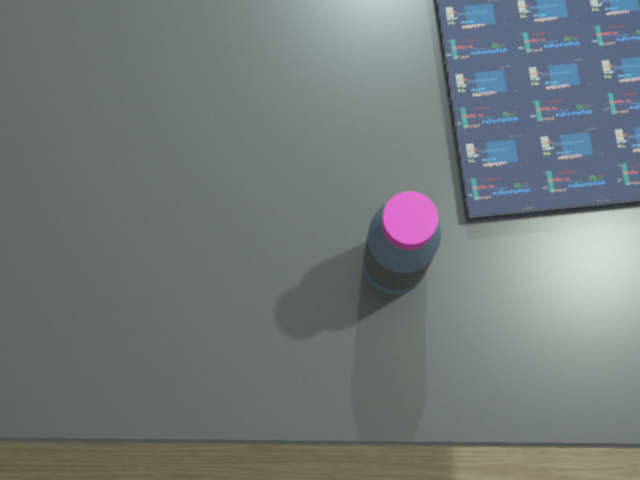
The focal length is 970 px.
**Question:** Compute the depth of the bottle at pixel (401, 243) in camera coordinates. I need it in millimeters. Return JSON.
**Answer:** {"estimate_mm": 528}

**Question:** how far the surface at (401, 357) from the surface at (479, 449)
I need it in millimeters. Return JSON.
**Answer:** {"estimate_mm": 686}

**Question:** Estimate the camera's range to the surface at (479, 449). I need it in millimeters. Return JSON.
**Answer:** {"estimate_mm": 1260}

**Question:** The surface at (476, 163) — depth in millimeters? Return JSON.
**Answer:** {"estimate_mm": 641}

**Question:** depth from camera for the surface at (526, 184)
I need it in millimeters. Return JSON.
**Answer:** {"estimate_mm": 638}

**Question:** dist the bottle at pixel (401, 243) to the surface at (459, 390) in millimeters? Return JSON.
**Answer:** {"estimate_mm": 137}

